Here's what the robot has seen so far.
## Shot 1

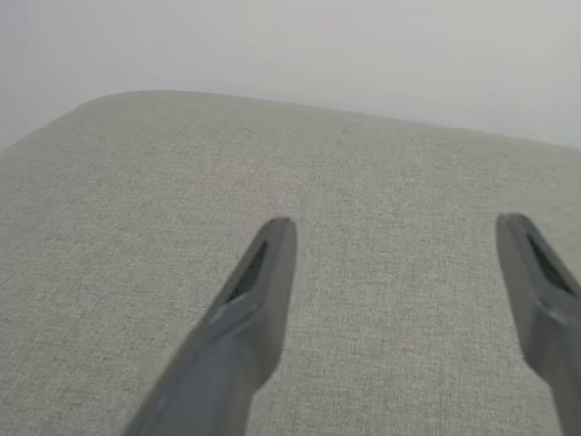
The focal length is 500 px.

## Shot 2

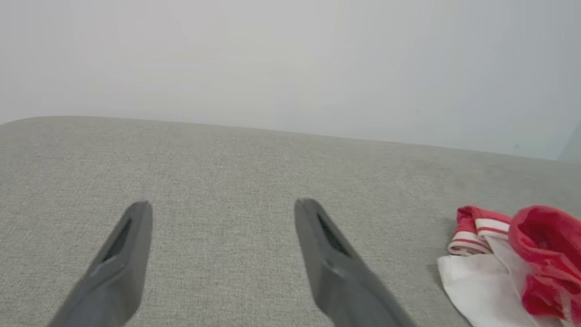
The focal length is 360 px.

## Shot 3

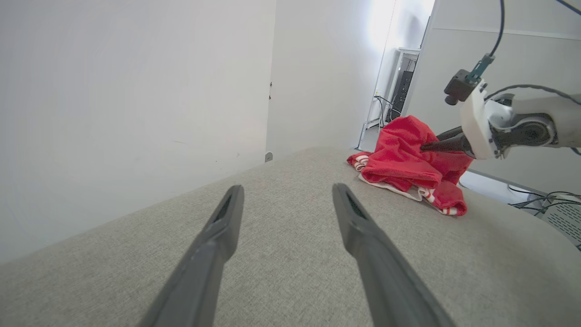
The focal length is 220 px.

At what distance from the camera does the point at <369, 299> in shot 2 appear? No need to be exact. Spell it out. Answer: Seven centimetres.
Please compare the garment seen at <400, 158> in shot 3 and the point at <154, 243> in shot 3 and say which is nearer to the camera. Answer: The point at <154, 243> in shot 3.
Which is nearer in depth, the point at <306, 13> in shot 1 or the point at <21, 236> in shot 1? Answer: The point at <21, 236> in shot 1.
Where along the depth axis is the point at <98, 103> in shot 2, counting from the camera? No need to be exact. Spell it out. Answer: Fifty-eight centimetres.
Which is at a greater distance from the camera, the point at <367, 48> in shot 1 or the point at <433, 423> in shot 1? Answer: The point at <367, 48> in shot 1.
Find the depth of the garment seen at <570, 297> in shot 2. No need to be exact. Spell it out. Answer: Twenty-four centimetres.
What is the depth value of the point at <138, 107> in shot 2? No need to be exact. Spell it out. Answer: Sixty centimetres.
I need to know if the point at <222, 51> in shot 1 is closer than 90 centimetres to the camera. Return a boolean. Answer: True
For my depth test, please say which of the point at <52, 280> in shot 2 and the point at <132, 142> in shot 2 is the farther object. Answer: The point at <132, 142> in shot 2.
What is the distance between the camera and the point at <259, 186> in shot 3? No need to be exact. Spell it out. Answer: Thirty-one centimetres.
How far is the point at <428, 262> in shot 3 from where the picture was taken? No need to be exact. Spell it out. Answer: Twenty centimetres.
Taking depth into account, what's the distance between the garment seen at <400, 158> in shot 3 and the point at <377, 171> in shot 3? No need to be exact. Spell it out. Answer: Five centimetres.
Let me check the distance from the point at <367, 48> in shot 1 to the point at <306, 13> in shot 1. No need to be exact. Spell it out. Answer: Eight centimetres.
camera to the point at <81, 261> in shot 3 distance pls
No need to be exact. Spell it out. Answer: Nineteen centimetres.
